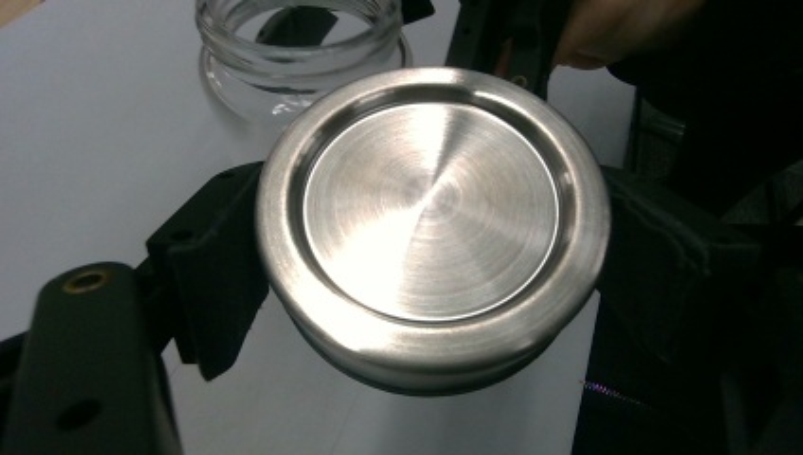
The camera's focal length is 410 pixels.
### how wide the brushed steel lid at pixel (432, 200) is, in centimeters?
7 centimetres

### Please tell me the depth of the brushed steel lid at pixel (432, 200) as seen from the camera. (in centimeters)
9 centimetres

